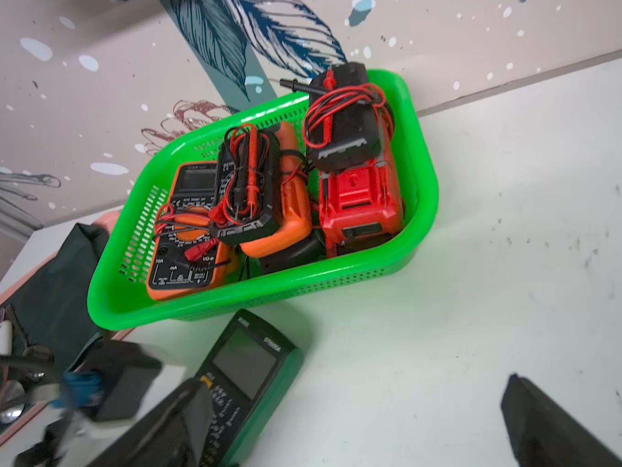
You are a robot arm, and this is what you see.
**Question:** For alignment with the green multimeter @ (249, 370), what lateral step should the arm take? Answer in a sentence.
**Answer:** The horizontal offset in the image from the tool tip to the green multimeter @ (249, 370) is 9.4 centimetres to the left.

**Question:** what depth is the green multimeter @ (249, 370) at
Answer in a sentence.
**Answer:** The range from the camera to the green multimeter @ (249, 370) is 27.4 centimetres.

**Question:** How much more forward travel do the fingers need to be level with the green basket @ (124, 268)? Answer in a sentence.
**Answer:** The axial distance from the jaws to the green basket @ (124, 268) is 22.6 centimetres.

**Question:** What is the lateral distance, with direction, from the gripper tips to the green basket @ (124, 268)? Answer in a sentence.
**Answer:** To line the gripper up with the green basket @ (124, 268), it needs to move 26.4 centimetres to the left.

